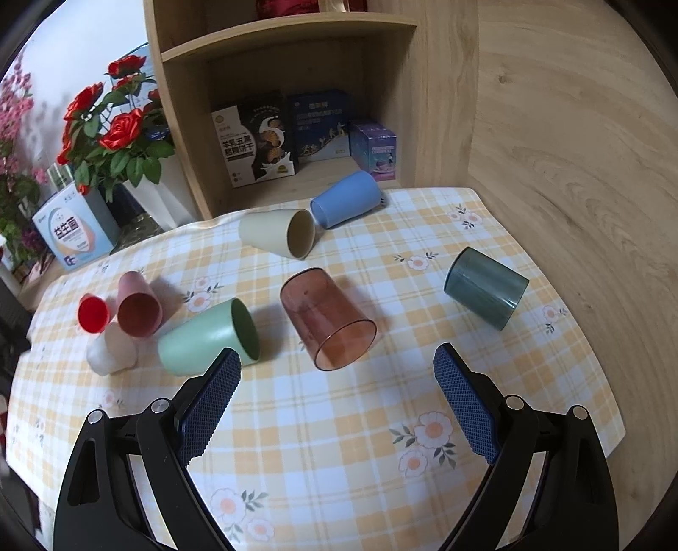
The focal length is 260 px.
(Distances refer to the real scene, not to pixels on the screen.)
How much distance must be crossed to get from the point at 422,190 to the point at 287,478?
1.657 feet

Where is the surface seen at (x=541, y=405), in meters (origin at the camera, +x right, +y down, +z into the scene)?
(0.227, 0.136, 0.195)

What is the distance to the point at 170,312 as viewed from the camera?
1.080 ft

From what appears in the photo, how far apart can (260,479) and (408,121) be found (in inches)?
23.11

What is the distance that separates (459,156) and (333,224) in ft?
0.998

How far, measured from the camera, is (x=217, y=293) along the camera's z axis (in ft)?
1.136

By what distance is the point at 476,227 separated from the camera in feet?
1.328

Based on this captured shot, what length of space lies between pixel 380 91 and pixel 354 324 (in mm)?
555

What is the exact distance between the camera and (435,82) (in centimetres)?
33.1

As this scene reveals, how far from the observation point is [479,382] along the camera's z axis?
3.11 inches

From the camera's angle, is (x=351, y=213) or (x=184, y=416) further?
(x=351, y=213)

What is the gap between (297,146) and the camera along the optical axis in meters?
0.639

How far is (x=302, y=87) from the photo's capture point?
22.65 inches

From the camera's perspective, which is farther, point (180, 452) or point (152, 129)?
point (152, 129)

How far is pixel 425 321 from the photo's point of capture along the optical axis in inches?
11.42

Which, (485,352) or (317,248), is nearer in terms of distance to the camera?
(485,352)

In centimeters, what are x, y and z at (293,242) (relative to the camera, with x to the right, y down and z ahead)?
(-6.0, -5.8, 37.7)
